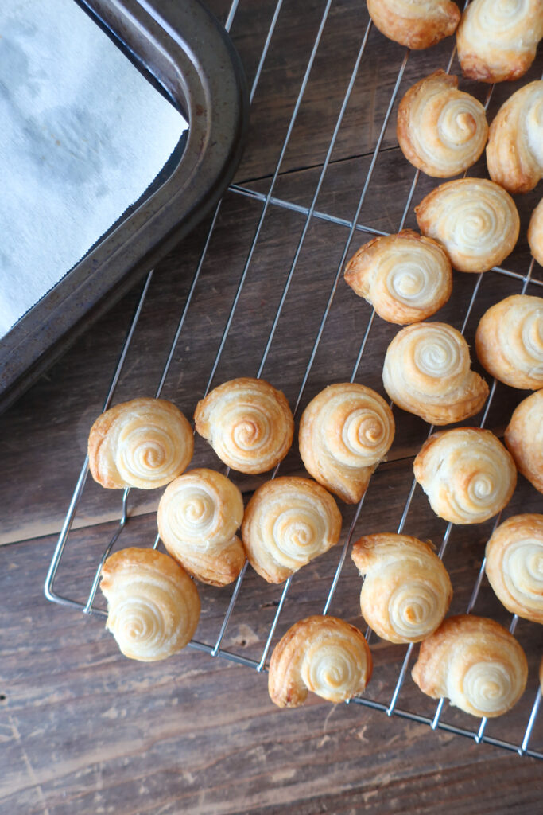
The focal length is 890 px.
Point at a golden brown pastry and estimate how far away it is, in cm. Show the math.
Location: (345, 438)
Edge pixels: (337, 495), (352, 382)
Apparent span = √((352 − 337)² + (495 − 382)²) = 114 px
True span ≈ 5.0 cm
Distance = focal length × true span ÷ apparent span = 890 × 5.0 ÷ 114 = 39.0 cm
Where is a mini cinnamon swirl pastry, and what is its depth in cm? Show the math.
Location: (203, 525)
Edge pixels: (190, 471), (219, 585)
Apparent span = √((219 − 190)² + (585 − 471)²) = 118 px
True span ≈ 5.1 cm
Distance = focal length × true span ÷ apparent span = 890 × 5.1 ÷ 118 = 38.5 cm
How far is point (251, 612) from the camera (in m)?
0.422
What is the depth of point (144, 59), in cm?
38.5
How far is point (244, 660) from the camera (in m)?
0.409
